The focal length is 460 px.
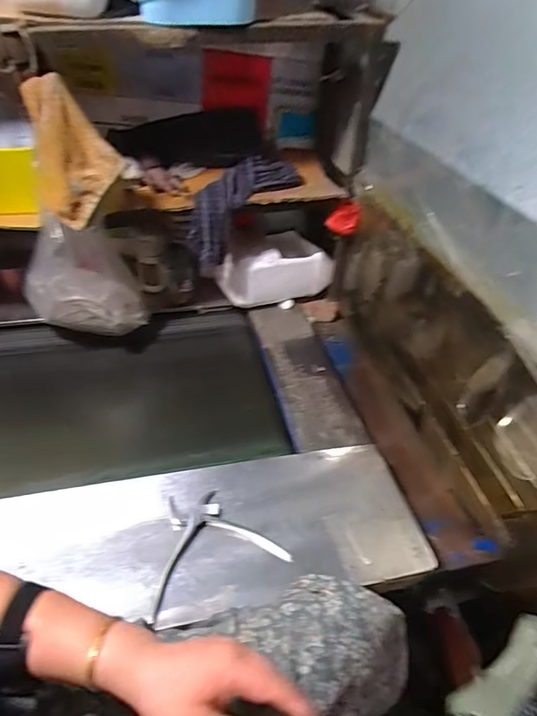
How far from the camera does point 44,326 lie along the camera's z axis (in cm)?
102.7

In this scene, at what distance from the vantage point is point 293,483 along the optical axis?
28.34 inches

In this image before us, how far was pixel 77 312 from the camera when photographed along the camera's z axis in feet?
2.883

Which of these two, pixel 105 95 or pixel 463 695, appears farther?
pixel 105 95

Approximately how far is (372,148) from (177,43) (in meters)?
0.403

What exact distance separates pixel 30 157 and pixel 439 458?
2.969 ft

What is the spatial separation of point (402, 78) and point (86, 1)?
0.536m

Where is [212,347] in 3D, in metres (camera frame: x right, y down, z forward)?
(-0.126, -0.024, 1.017)

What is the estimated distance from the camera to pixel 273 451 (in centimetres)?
79.5

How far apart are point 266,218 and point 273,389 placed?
1.611 ft

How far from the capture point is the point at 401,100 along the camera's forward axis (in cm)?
81.9

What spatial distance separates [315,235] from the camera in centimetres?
125.1

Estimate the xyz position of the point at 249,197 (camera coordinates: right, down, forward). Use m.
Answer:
(-0.039, -0.333, 0.946)

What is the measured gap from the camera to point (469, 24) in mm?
709

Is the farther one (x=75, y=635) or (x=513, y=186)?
(x=513, y=186)

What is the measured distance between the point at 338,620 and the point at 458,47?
848 millimetres

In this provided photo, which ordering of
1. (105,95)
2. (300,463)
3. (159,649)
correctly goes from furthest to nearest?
(105,95) → (300,463) → (159,649)

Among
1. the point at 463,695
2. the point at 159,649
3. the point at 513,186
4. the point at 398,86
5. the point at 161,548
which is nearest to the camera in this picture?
the point at 463,695

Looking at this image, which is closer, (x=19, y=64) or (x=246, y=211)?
(x=19, y=64)

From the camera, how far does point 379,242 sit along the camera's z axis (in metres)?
1.030

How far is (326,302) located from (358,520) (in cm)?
62.7

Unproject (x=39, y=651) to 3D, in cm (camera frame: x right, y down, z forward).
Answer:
(-18.8, 24.1, 37.4)

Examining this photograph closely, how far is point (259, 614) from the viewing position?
53.2 cm
